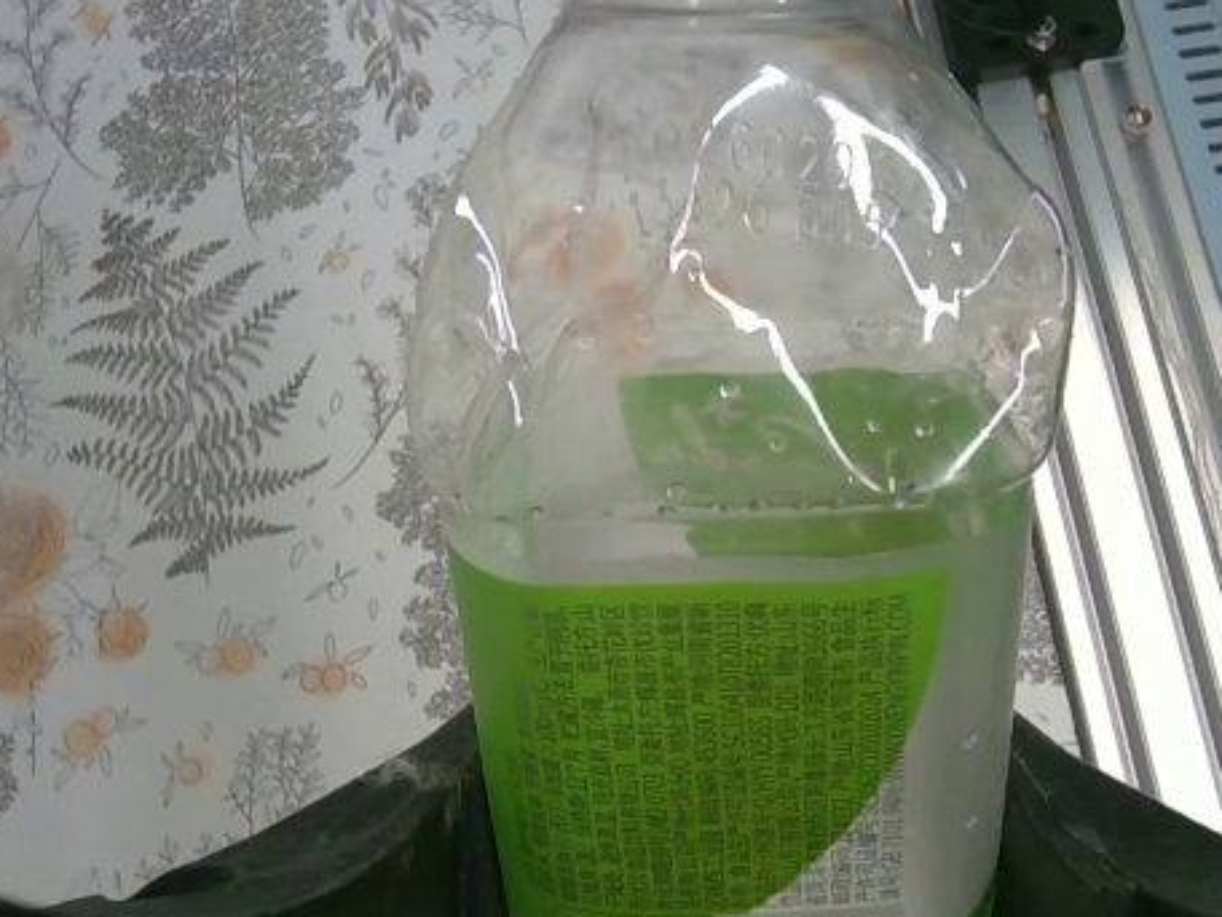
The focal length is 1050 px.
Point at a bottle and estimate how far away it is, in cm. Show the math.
Pixel: (743, 323)
Edge pixels: (451, 552), (1027, 552)
Apparent size = 1027 - 451 = 576 px
Physical size: about 4.7 cm
Depth = focal length * physical size / apparent size = 1050 * 4.7 / 576 = 8.6 cm
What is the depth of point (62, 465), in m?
0.393
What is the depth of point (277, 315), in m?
0.405
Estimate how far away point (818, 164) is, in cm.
8.3
